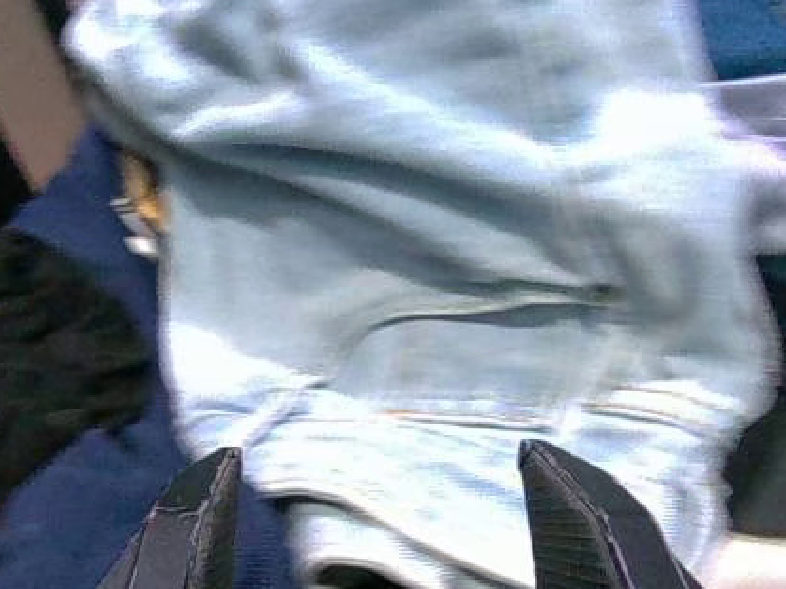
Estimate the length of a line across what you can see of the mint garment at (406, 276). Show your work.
Physical size ≈ 19.1 cm
Edges: (164, 343), (745, 184)
Size in pixels = √((745 - 164)² + (343 - 184)²) = 602 px
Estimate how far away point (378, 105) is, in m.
0.216
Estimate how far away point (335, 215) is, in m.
0.250
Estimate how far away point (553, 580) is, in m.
0.096
